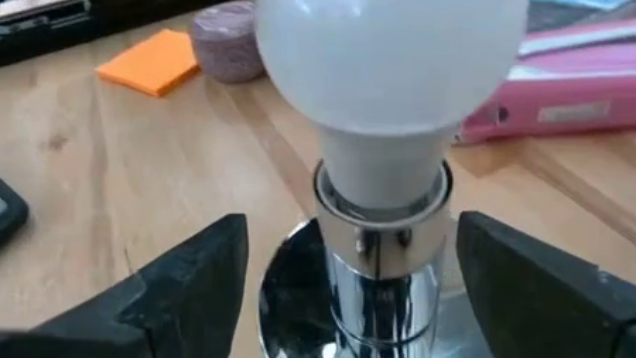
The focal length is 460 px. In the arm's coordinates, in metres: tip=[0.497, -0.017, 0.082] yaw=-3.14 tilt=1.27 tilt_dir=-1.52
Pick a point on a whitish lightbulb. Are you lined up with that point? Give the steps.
Whitish lightbulb: at (389, 19)
Where the gripper would land if it went straight down: (359, 236)
Gap right in the image: about 0.008 m
Gap up in the image: about -0.010 m, after correcting for the viewing angle (in raw pixels, the point is above the landing spot)
Image right, in the arm's axes = (cos(yaw), sin(yaw)) = (cos(-3.14), sin(-3.14)) = (-1.000, -0.002)
Image up, in the arm's axes = (-sin(yaw), cos(yaw)) = (0.002, -1.000)
Move = gap right * image right + gap up * image up = 0.008 * (-1.000, -0.002) + (-0.010) * (0.002, -1.000) = (-0.008, 0.010) m
Goal = tip + move = (0.497, -0.017) + (-0.008, 0.010) = (0.489, -0.007) m
Distance to move = sqrt((-0.008)^2 + 0.010^2) = 0.013 m
Lined up (within 0.02 m)? 0.013 < 0.02, so yes
